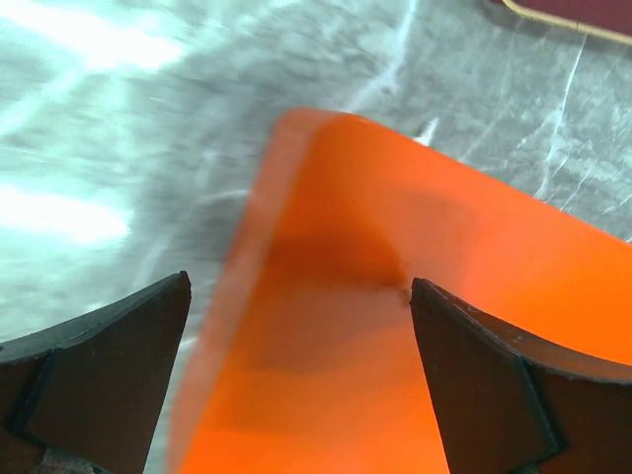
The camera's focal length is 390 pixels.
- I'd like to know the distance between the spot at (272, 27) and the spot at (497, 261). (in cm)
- About 13.9cm.
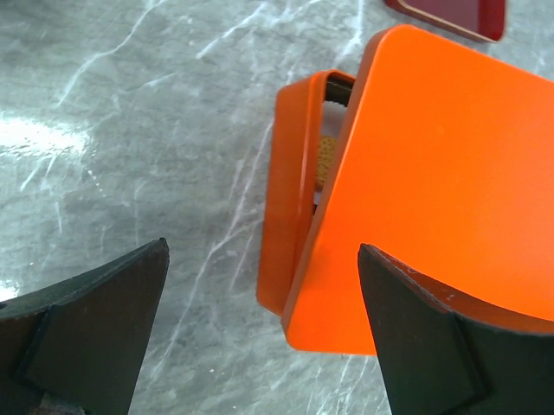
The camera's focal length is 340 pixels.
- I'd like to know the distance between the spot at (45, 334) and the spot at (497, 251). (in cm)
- About 25.7cm.
